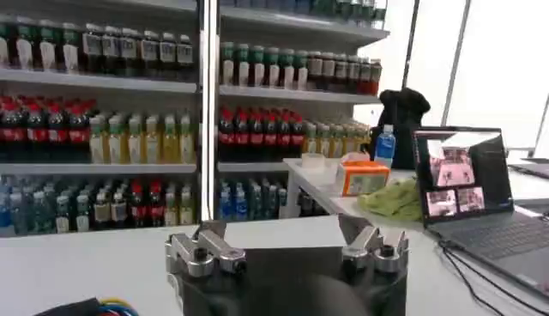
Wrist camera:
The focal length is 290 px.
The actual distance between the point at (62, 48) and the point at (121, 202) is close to 2.2 feet.
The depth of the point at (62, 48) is 3.7 feet.
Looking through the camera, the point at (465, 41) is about 7.4 feet away.
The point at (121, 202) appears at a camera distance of 4.1 feet.
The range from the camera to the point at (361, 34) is 4.8 feet.
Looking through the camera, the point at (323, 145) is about 4.9 feet away.
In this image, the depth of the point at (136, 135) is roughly 4.0 feet.
